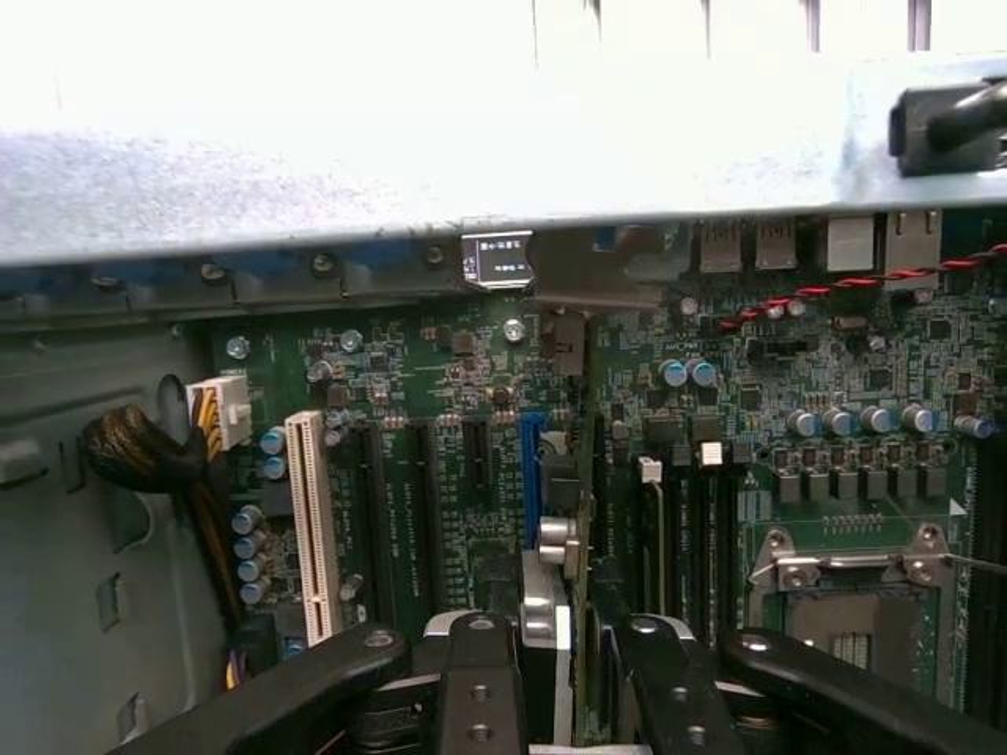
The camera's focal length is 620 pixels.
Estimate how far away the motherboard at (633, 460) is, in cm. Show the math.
Actual size ≈ 27.4 cm
Edges: (228, 460), (974, 460)
Size in pixels = 974 - 228 = 746 px
Depth = focal length × actual size / size in pixels = 620 × 27.4 / 746 = 22.8 cm
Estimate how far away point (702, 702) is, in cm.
8.1
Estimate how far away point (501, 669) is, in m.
0.090
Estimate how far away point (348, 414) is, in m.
0.226
